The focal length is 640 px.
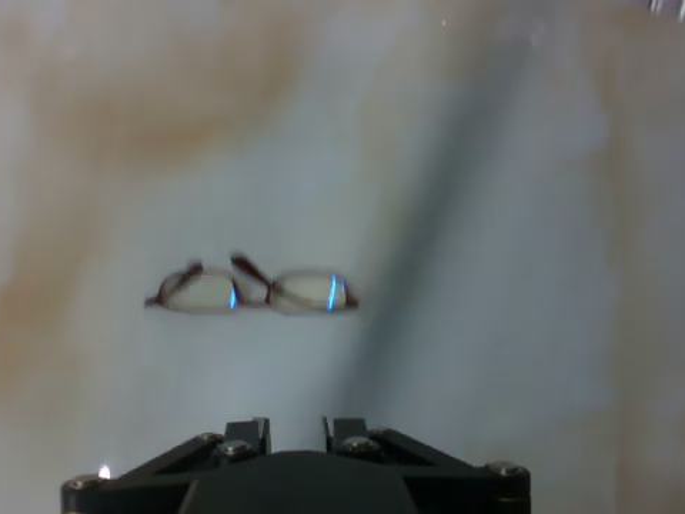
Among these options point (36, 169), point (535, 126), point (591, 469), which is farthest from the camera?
point (591, 469)

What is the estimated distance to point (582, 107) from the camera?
1.384 ft

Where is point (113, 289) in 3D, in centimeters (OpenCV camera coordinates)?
(-14.4, 2.0, 39.8)

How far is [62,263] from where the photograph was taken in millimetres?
392

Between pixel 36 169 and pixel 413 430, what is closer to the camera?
pixel 36 169

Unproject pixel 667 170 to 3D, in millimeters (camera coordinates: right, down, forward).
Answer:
(212, -57, 435)

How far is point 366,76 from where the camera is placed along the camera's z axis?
1.313ft

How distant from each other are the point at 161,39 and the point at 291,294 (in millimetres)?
175

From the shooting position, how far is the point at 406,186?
1.355 ft

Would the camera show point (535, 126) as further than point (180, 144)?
Yes

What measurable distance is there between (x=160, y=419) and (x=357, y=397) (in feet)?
0.42

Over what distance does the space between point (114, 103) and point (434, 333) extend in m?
0.25

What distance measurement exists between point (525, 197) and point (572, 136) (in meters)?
0.05

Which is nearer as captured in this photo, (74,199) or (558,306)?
(74,199)

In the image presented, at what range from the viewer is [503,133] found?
0.42 m

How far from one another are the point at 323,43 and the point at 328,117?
4.5 centimetres

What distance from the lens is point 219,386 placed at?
1.364 ft

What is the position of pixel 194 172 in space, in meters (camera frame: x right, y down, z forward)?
(-0.092, -0.053, 0.395)

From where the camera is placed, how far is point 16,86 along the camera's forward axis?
375 millimetres

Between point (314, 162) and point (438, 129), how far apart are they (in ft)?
0.27

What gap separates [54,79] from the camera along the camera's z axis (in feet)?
1.24

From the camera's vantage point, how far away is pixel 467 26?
15.93 inches

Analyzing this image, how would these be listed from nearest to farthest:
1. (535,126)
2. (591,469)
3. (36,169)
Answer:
(36,169)
(535,126)
(591,469)
